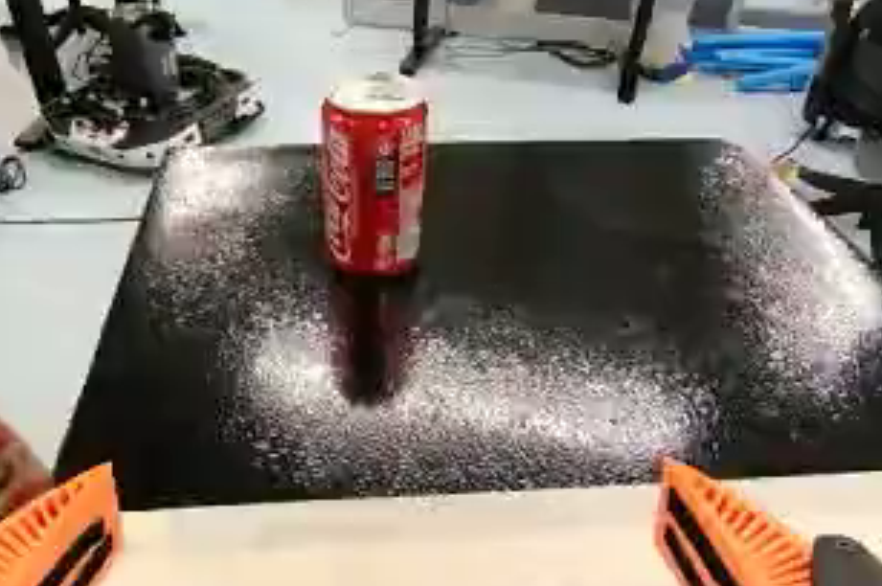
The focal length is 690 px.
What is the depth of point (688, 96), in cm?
271.0
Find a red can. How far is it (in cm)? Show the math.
Location: (374, 119)
Opposite edges: (373, 78), (373, 274)
Size in pixels = 274 - 78 = 196 px
Actual size: about 10.7 cm
Distance from the camera = focal length * actual size / size in pixels = 690 * 10.7 / 196 = 37.7 cm
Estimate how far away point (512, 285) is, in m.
0.407
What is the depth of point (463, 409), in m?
0.329
